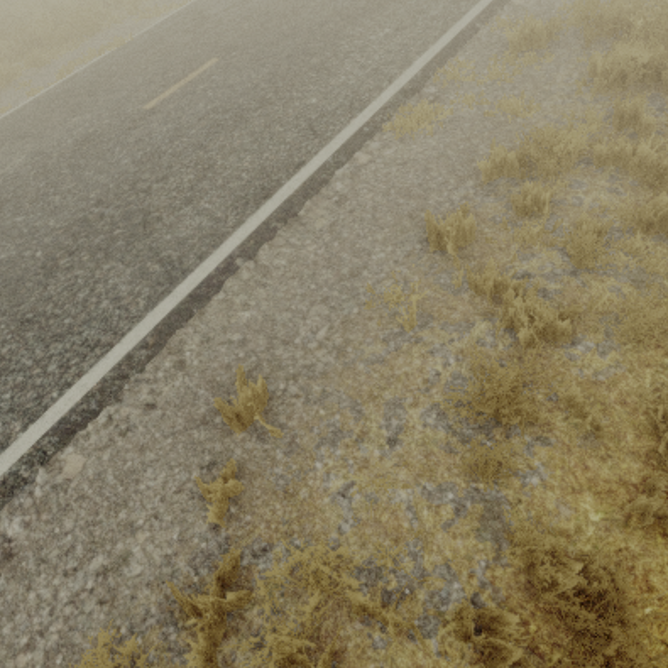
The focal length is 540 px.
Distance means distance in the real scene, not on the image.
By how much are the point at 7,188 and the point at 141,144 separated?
208 centimetres

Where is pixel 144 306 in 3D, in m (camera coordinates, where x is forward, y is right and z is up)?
(5.35, -1.94, 0.29)

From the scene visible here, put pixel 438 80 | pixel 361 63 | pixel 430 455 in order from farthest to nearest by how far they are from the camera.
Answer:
pixel 361 63
pixel 438 80
pixel 430 455

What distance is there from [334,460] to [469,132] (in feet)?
14.7

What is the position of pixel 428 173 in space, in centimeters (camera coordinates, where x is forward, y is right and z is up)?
(619, 107, 187)

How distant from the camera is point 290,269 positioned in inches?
219

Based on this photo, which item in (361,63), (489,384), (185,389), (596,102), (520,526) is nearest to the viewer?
(520,526)

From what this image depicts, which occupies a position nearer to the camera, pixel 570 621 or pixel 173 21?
pixel 570 621

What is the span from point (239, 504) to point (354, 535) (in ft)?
2.85

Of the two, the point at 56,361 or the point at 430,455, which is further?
the point at 56,361

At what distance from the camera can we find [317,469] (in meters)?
4.16

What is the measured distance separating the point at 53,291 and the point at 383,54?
19.3 feet

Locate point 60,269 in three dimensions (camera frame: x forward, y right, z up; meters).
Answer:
(5.89, -3.16, 0.75)

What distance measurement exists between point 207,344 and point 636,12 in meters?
6.82

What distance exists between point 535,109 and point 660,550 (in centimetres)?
503

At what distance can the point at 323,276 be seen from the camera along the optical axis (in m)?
5.43

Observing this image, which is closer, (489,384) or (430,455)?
(489,384)

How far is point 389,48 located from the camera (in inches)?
317

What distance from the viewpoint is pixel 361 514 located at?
391cm

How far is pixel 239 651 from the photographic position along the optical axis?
11.5ft

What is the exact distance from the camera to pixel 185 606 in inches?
140

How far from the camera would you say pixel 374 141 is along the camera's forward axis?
22.2 feet

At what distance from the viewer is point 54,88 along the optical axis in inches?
390
